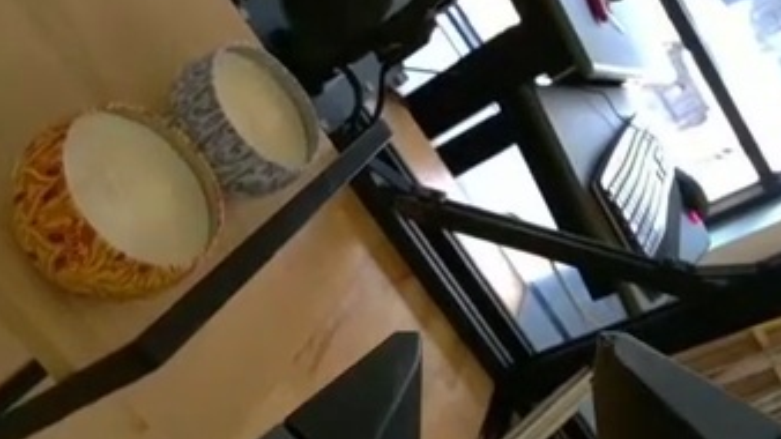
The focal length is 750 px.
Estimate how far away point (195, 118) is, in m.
0.281
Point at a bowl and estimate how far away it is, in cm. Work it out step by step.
Pixel: (118, 211)
Edge pixels: (41, 135), (183, 277)
Apparent size = sqrt((183 - 41)**2 + (277 - 135)**2) = 201 px
True size ~ 5.8 cm
Distance from the camera = focal length * true size / apparent size = 750 * 5.8 / 201 = 21.6 cm
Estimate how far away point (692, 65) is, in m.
3.339
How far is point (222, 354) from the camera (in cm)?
47.0
